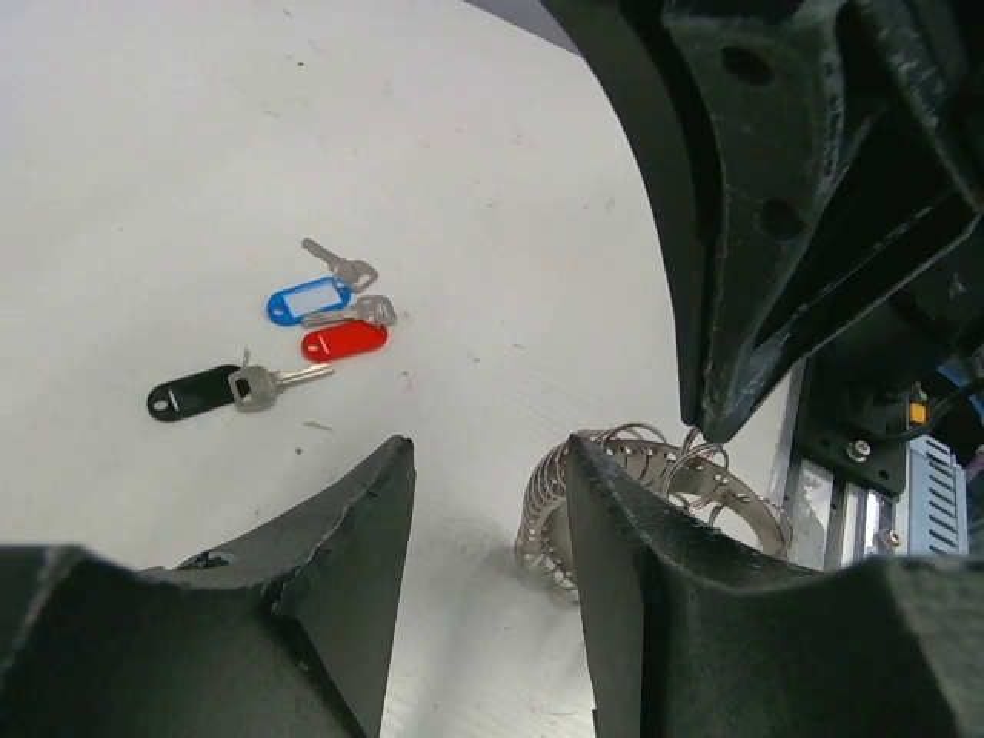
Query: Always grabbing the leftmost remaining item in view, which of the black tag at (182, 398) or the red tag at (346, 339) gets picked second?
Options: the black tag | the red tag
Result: the red tag
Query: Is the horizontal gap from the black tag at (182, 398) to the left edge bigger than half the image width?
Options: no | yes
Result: no
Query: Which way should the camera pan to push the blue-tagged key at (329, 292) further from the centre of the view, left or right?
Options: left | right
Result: right
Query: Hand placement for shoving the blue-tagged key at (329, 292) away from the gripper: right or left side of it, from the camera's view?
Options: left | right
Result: right
